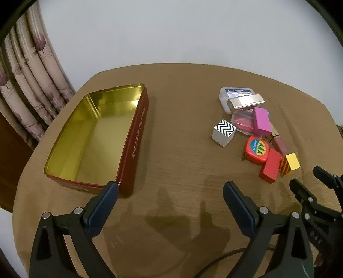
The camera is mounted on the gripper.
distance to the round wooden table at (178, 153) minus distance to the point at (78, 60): -10.1 in
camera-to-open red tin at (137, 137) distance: 8.0 in
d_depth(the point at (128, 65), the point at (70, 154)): 9.6 in
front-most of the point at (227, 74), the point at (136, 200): The point at (136, 200)
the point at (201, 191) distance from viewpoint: 6.5 in
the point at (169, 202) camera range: 6.4 in
